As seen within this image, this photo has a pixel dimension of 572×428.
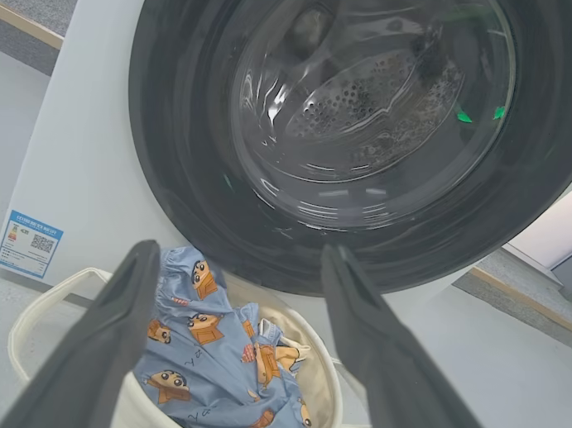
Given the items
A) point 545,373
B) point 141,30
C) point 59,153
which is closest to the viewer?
point 141,30

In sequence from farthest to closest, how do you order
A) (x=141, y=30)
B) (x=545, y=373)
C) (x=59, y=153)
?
(x=545, y=373), (x=59, y=153), (x=141, y=30)

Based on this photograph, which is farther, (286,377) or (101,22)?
(286,377)

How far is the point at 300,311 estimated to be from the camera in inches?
25.23

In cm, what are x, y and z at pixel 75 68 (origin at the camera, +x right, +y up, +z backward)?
(-20.7, 14.3, -37.9)

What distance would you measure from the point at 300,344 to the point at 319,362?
1.45 inches

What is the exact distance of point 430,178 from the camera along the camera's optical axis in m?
0.52

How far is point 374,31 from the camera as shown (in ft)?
1.36

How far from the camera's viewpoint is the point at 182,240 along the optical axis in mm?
526

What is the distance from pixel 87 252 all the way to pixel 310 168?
0.32m

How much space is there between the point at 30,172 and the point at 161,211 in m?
0.16

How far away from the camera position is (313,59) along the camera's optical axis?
42.8cm

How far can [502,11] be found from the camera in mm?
394

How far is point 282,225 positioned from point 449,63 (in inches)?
10.09

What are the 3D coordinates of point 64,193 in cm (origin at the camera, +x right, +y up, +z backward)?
(-26.6, 2.4, -46.6)

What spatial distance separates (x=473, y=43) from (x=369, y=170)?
176 mm

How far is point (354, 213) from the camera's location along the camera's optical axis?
0.54 m

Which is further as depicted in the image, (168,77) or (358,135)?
(358,135)

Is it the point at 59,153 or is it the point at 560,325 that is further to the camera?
the point at 560,325

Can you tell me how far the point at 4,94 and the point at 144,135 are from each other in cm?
67.9

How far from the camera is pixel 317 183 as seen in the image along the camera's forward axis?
52.2 cm

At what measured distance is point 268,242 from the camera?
0.51 metres

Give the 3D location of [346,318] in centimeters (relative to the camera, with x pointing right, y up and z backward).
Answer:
(1.2, -2.1, -8.4)
